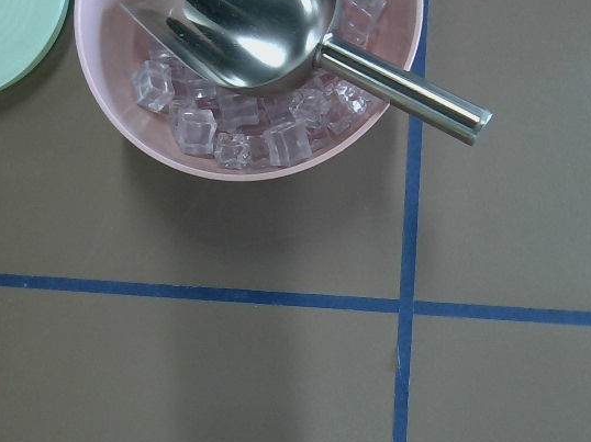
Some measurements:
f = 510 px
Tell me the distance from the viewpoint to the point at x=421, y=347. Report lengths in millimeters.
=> About 370 millimeters from the camera.
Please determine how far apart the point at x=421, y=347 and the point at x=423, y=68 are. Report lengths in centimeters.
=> Roughly 20.4 centimeters in a straight line.
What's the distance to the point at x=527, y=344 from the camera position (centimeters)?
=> Roughly 36.7 centimeters from the viewpoint.
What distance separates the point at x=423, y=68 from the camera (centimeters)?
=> Roughly 37.7 centimeters from the viewpoint.
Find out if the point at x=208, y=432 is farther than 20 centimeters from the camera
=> yes
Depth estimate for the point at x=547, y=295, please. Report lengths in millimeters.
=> 367 millimeters or so.
